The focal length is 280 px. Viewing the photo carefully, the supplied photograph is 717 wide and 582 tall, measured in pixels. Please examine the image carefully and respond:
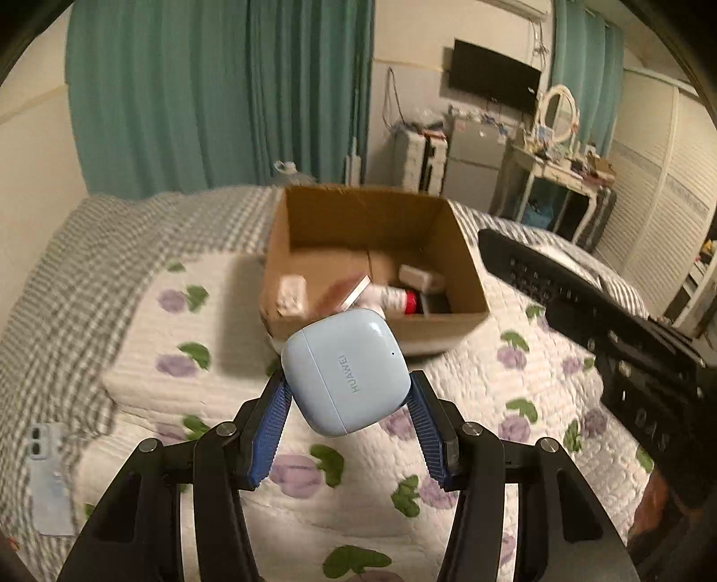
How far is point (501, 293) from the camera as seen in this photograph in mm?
386

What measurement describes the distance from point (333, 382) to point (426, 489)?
0.212 meters

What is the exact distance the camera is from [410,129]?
1.519 metres

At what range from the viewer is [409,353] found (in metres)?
0.301

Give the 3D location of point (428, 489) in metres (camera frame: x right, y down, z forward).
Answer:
(0.079, 0.179, 0.220)

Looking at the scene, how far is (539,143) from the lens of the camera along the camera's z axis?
54.94 inches

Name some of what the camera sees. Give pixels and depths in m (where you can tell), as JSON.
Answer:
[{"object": "light blue phone", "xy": [49, 483]}, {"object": "light blue earbud case", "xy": [345, 369], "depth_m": 0.099}, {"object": "remote", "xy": [595, 313]}, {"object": "open cardboard box", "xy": [465, 268], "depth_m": 0.295}, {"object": "grey checked blanket", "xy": [67, 278]}, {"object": "white floral quilt", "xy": [493, 390], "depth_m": 0.286}]

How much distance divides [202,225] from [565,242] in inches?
32.56

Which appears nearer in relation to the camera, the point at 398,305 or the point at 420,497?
the point at 420,497

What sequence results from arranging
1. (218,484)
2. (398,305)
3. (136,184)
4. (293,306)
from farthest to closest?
(136,184) → (398,305) → (293,306) → (218,484)

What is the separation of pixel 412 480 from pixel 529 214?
6.811 feet

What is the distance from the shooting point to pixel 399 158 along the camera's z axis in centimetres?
166.7

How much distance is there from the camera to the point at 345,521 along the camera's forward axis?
0.190 meters

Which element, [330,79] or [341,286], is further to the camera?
[330,79]

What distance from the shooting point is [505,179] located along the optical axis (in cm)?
176.1

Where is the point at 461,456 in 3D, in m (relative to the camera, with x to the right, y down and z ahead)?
(0.033, 0.044, 0.068)

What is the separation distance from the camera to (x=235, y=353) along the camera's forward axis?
297 mm

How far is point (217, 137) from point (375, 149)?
1.161 meters
